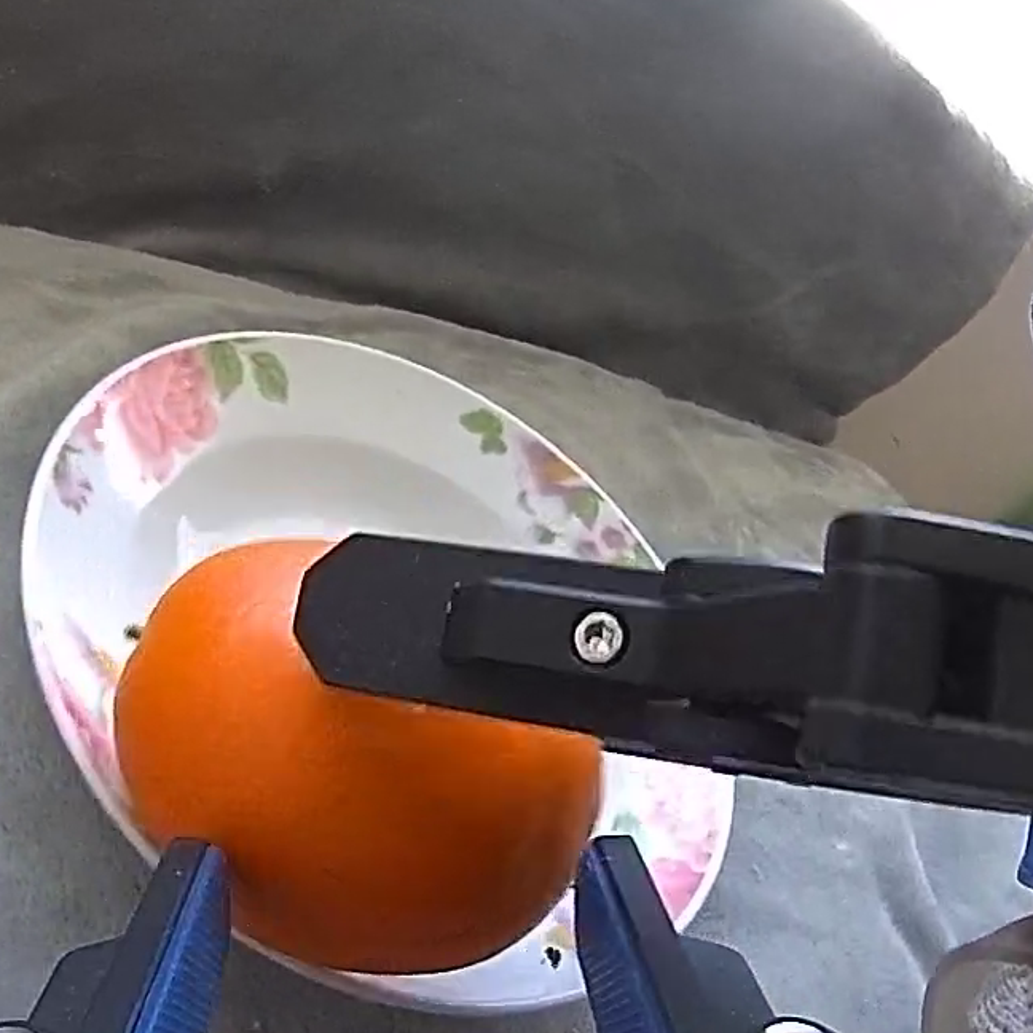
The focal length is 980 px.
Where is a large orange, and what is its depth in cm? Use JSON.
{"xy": [386, 832], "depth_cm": 11.2}
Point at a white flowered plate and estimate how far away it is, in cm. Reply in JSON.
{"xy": [208, 443], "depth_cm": 23.1}
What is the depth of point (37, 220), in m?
0.296
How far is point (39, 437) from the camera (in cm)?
22.5
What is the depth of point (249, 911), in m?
0.122
